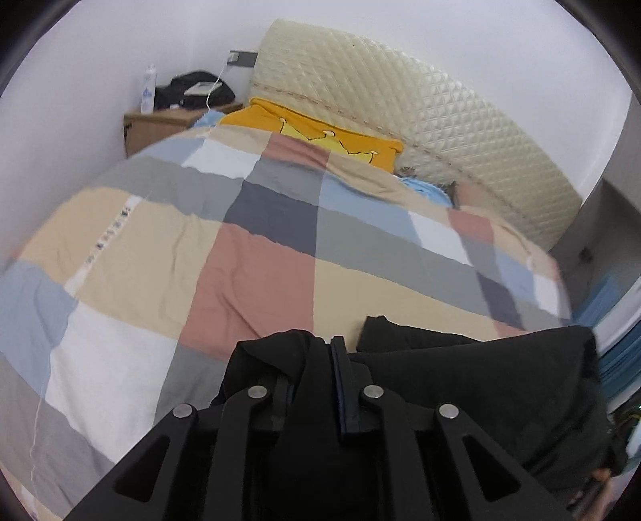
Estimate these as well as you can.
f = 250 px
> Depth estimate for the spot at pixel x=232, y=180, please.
About 49.4 cm
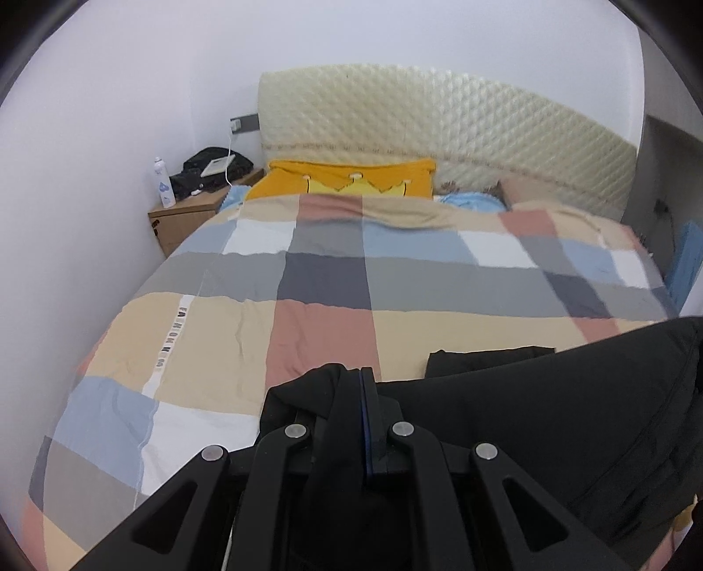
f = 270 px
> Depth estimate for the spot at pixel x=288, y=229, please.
About 67.7 cm
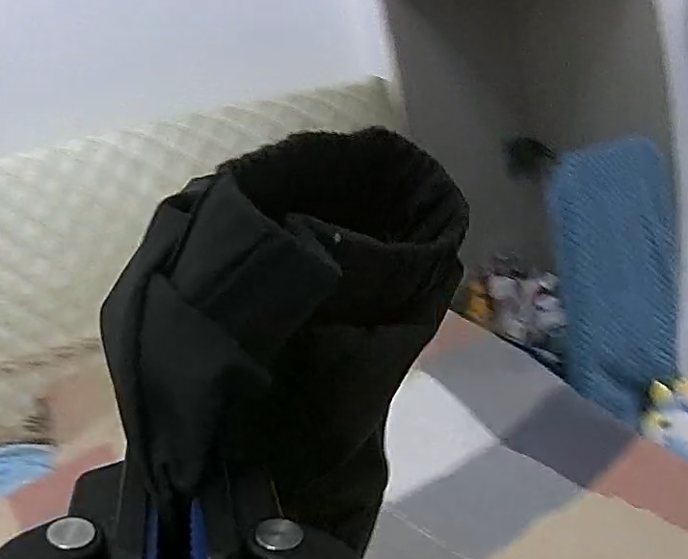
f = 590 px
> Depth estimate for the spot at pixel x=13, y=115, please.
About 94.2 cm
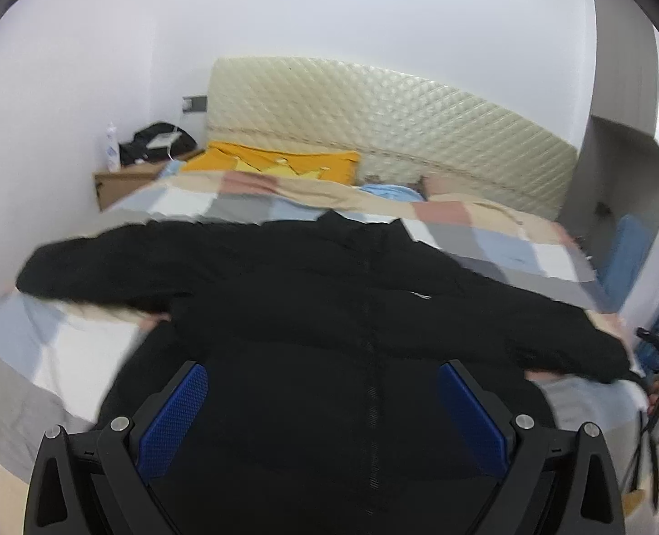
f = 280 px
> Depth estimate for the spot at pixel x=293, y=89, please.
About 96.4 cm
